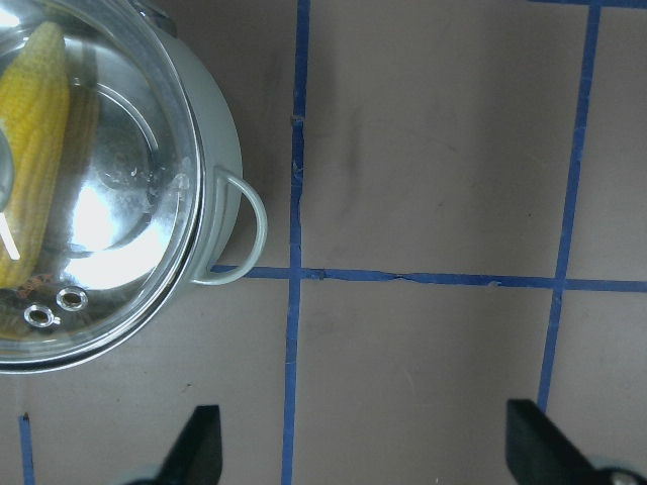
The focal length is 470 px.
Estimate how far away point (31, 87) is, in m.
0.294
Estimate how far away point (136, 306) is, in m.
0.277
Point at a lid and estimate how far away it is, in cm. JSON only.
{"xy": [112, 233], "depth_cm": 35.4}
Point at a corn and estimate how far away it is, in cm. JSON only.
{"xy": [35, 131], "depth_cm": 29.9}
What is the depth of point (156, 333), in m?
0.419
